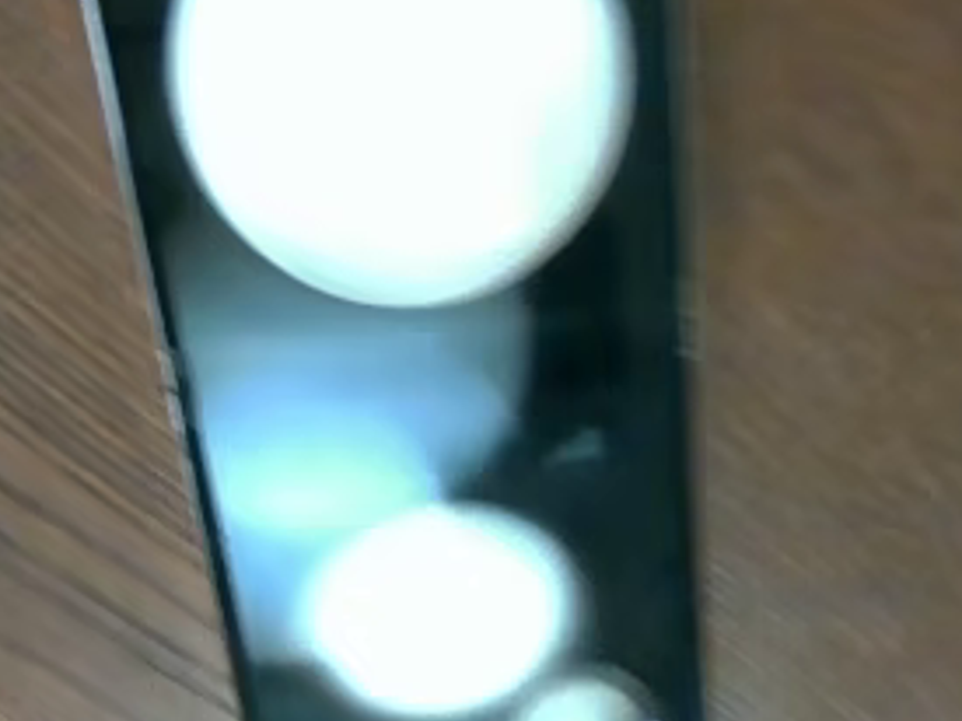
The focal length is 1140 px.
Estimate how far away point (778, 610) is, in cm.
18.1
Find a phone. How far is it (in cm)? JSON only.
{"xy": [386, 19], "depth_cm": 13.8}
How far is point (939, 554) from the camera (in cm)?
18.0
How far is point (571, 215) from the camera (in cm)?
14.8
